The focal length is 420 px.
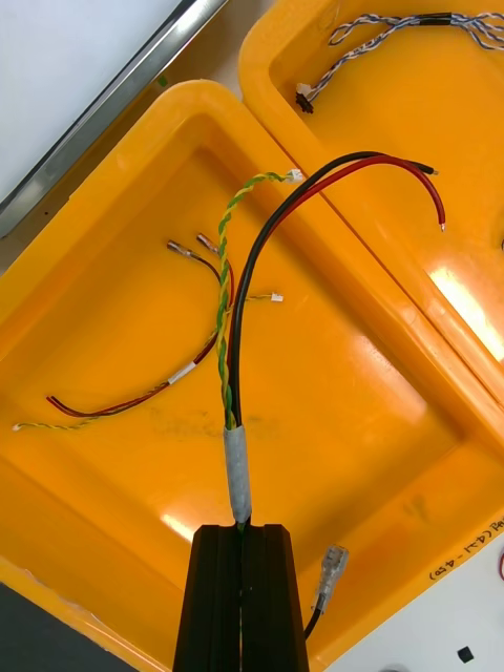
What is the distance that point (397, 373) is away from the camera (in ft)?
1.03

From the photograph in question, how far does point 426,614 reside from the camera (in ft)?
1.25

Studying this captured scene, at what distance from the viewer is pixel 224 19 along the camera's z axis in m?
0.24

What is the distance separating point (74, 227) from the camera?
8.22 inches

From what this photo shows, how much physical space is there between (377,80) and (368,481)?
29.2cm

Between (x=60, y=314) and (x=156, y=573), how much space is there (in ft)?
0.75

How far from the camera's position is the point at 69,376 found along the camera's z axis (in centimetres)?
29.6

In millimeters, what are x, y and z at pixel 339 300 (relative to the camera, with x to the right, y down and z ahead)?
(69, -25, 295)

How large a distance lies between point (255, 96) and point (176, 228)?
10.1 centimetres

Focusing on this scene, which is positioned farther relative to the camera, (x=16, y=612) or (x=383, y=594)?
(x=16, y=612)

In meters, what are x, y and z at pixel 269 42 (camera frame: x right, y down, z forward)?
(0.012, -0.137, 0.192)

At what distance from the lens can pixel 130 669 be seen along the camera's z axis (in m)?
0.34

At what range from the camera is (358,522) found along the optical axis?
348 mm

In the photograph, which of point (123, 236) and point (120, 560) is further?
point (120, 560)

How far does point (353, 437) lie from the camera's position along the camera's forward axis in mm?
326

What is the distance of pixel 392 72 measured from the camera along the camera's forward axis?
0.26 meters

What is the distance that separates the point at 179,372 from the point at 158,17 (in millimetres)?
220

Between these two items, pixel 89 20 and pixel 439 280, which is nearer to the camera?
pixel 89 20

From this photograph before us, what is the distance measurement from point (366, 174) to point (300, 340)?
121 millimetres

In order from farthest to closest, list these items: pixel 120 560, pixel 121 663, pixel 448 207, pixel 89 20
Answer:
1. pixel 121 663
2. pixel 120 560
3. pixel 448 207
4. pixel 89 20

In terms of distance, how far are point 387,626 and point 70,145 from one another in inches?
18.61

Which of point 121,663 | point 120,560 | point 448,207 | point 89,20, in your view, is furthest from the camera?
point 121,663

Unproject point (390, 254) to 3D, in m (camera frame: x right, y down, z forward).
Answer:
(0.080, -0.044, 0.225)
